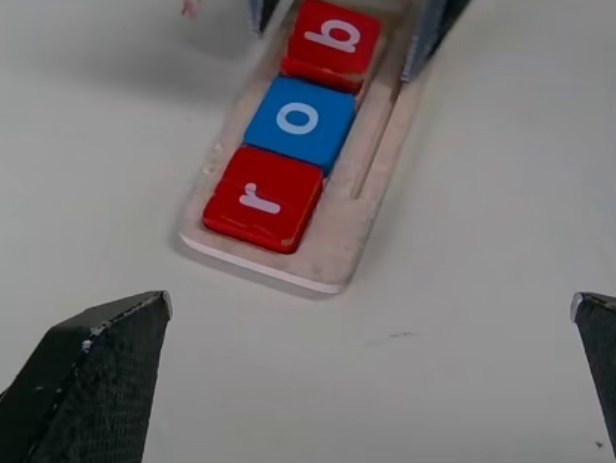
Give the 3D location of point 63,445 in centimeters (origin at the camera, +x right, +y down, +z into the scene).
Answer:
(-2.7, 2.3, 6.3)

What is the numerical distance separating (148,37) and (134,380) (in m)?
0.173

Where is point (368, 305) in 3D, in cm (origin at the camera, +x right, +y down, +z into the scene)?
(1.8, 2.2, 17.3)

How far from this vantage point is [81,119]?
207mm

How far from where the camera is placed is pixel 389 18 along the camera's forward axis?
226 millimetres

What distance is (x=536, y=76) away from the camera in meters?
0.213

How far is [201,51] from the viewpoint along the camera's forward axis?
221mm

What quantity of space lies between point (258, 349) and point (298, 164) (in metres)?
0.060

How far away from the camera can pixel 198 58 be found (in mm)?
220

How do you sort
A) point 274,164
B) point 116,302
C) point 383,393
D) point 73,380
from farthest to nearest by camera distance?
point 274,164
point 383,393
point 116,302
point 73,380

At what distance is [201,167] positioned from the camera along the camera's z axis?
0.196 metres

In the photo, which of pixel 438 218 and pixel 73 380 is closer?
pixel 73 380

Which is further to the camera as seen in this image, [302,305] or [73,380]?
[302,305]

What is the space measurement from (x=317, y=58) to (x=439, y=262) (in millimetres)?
82

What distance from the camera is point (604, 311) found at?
9.1 cm

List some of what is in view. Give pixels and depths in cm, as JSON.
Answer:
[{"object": "tray", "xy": [360, 206], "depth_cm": 18.6}]

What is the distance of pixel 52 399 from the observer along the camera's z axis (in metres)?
0.063

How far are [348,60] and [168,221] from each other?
0.270 feet
